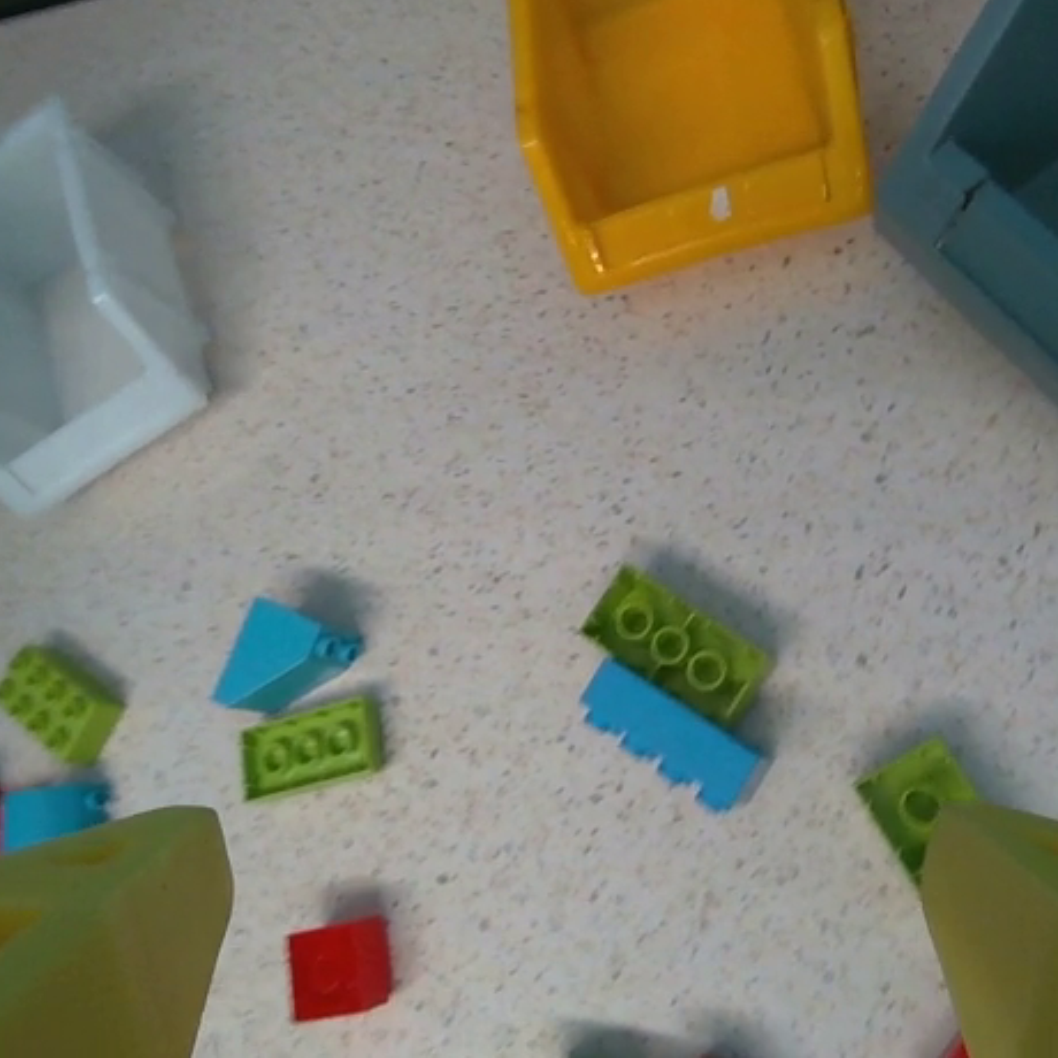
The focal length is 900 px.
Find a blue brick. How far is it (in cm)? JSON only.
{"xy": [668, 737], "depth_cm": 30.8}
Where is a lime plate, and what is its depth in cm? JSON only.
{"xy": [311, 748], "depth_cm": 38.2}
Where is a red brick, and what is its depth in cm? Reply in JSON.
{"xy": [341, 967], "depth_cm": 33.4}
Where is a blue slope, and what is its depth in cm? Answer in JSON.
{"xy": [274, 658], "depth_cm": 37.2}
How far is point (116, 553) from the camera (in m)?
0.465
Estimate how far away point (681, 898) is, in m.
0.318
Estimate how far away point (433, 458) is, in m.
0.409
